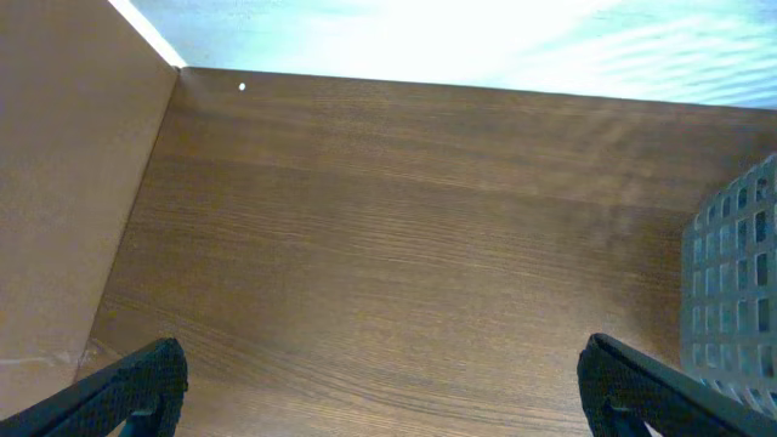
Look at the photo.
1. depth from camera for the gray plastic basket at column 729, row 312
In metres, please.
I'd say 0.343 m.
